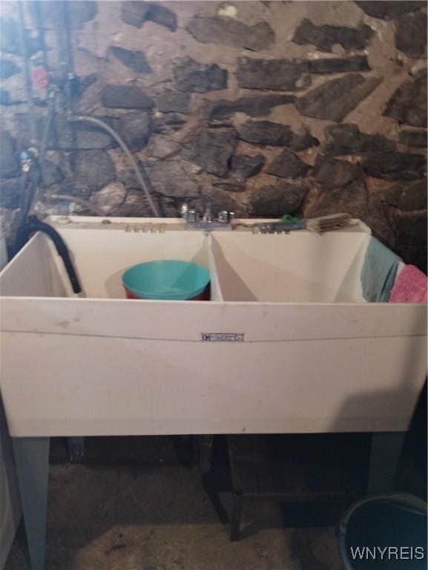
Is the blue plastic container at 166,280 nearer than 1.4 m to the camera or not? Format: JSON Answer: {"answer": false}
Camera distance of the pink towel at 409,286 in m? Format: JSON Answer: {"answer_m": 1.78}
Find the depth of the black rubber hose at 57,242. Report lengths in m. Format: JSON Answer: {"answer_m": 2.01}
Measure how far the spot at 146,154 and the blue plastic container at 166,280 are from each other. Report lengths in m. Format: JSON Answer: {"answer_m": 0.39}
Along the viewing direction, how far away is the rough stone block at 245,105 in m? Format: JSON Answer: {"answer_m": 2.06}
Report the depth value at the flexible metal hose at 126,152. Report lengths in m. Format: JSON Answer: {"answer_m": 2.05}
